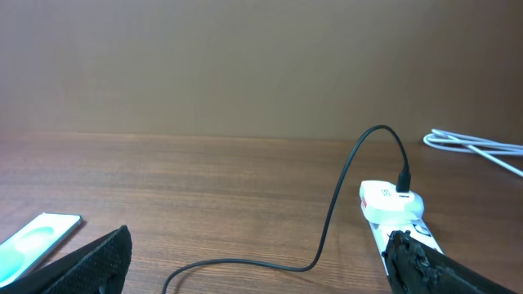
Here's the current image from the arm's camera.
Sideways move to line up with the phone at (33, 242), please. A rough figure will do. 29 cm left
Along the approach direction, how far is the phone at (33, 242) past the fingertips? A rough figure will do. 18 cm
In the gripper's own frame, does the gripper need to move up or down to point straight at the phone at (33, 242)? down
